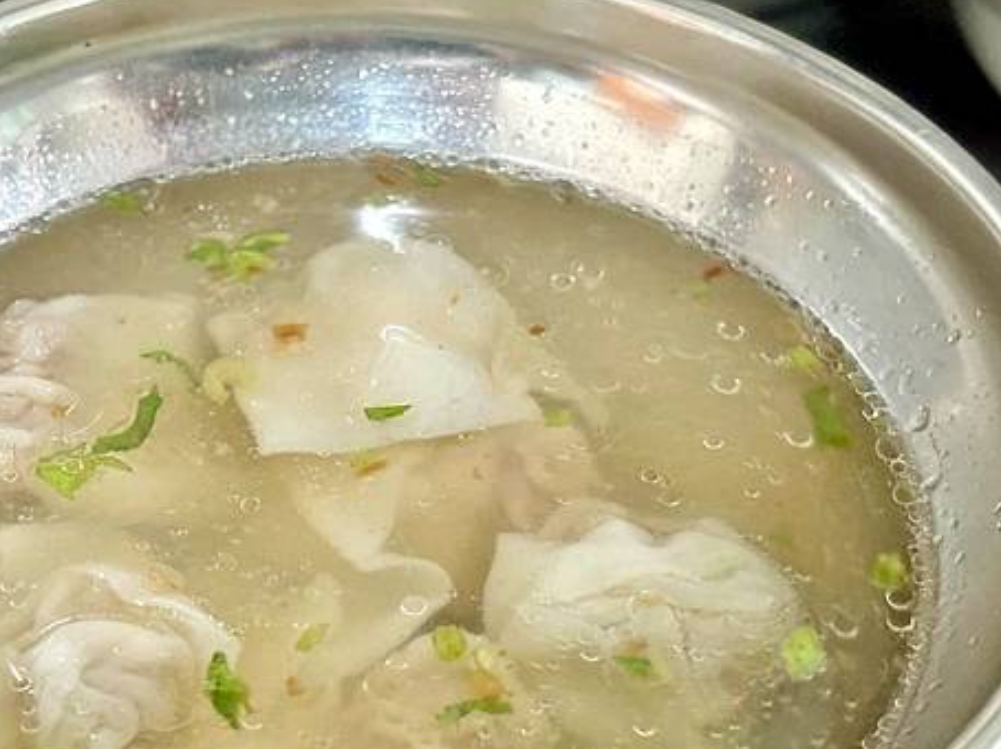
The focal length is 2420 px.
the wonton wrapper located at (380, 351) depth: 0.336 metres.
